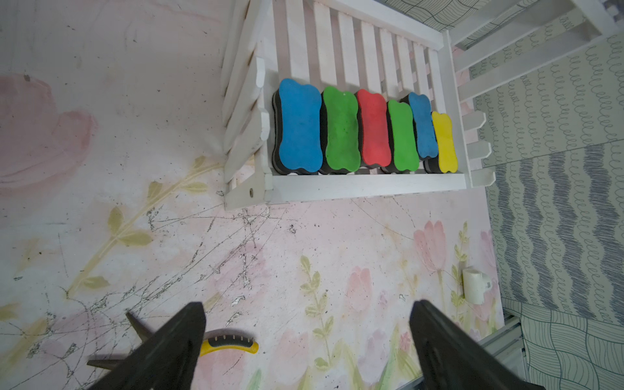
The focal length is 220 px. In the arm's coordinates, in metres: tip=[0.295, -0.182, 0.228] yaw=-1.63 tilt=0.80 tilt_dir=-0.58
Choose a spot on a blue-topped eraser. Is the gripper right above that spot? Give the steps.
Blue-topped eraser: at (297, 155)
Spot straight below the gripper: (232, 264)
Error right in the picture ≈ 0.020 m
Error up in the picture ≈ 0.089 m
Picture right, in the arm's axes = (cos(yaw), sin(yaw)) = (cos(-1.63), sin(-1.63)) = (-0.059, -0.998)
Picture up, in the arm's axes = (-sin(yaw), cos(yaw)) = (0.998, -0.059)
Move = error right × picture right + error up × picture up = 0.020 × (-0.059, -0.998) + 0.089 × (0.998, -0.059) = (0.088, -0.025) m
Target = tip + move = (0.295, -0.182) + (0.088, -0.025) = (0.383, -0.207) m
Length of the move = √(0.088² + (-0.025)²) = 0.091 m
Lined up (within 0.02 m)? 0.091 ≥ 0.02, so no
